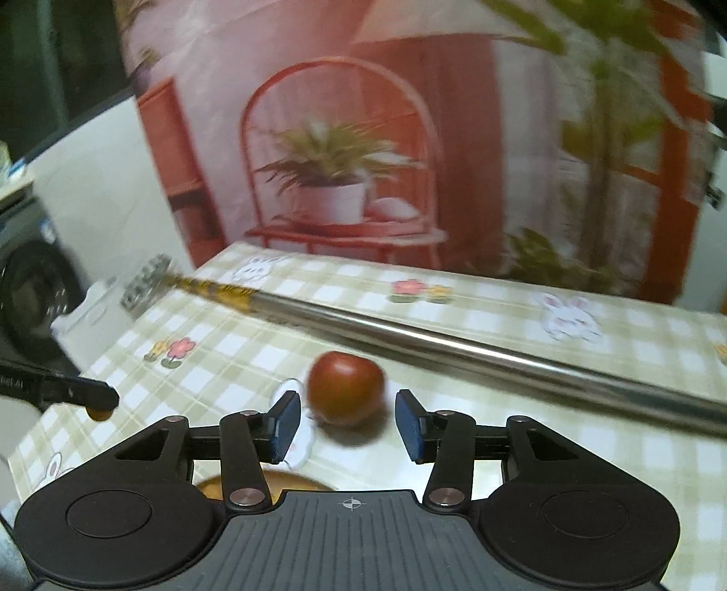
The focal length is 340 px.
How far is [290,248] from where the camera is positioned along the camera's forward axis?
2.526 ft

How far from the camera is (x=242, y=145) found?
62.9cm

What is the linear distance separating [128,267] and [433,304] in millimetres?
1393

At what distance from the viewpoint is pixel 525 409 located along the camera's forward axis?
251 millimetres

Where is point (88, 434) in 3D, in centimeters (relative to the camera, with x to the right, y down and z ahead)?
(-31.6, 14.0, 30.4)

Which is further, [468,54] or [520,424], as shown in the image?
[468,54]

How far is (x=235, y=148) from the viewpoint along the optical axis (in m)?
0.640

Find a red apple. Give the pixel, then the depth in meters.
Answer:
(346, 387), 0.249 meters

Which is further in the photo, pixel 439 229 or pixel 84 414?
pixel 439 229

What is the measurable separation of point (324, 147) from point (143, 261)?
1085 mm

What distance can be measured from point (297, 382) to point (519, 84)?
1.685 ft

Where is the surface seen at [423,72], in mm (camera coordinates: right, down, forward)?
(114, -383, 418)

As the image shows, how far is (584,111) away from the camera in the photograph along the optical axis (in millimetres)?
346

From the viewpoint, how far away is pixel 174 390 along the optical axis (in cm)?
34.5

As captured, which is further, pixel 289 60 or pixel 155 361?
pixel 289 60

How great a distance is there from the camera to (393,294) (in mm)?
416

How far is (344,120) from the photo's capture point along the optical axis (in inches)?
20.68

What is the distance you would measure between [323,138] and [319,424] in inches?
19.99
